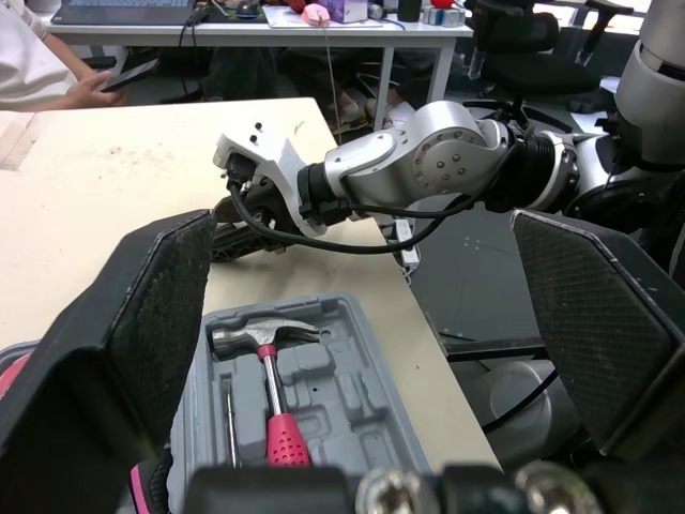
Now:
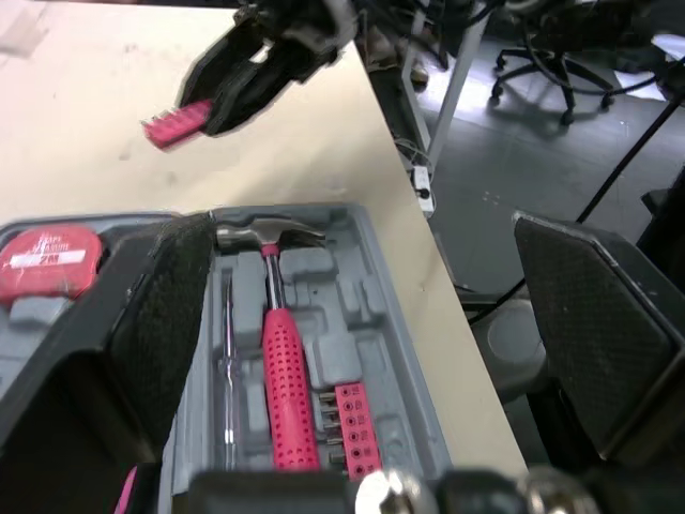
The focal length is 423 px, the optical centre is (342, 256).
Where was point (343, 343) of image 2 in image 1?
[348, 444]
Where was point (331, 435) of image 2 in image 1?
out of view
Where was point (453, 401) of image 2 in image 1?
hidden
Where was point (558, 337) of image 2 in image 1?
on the gripper
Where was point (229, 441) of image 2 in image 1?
out of view
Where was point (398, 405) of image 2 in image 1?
out of view
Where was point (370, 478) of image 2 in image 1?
on the gripper
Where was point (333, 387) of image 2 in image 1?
hidden
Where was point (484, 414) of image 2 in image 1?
out of view
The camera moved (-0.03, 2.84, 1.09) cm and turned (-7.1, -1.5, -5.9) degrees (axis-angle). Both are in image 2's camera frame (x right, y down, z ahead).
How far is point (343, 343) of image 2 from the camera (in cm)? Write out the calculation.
Match in image 1: (348, 444)
Lens distortion: small
Without the rotation = (348, 444) rotated by (7.1, 1.5, 5.9) degrees = (343, 385)
Parallax in y = 385 - 343 = 42 px
Pixels from centre = 385 - 256 = 129 px
Depth = (focal length × move down - pixels from centre × move ahead) / parallax = (423 × 2.84 - 129 × 1.09) / 42 = (1201.32 - 140.61) / 42 = 1060.71 / 42 = 25.3 cm
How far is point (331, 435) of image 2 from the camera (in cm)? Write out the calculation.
Match in image 1: out of view, so can't triangulate
Depth ≈ 21.4 cm
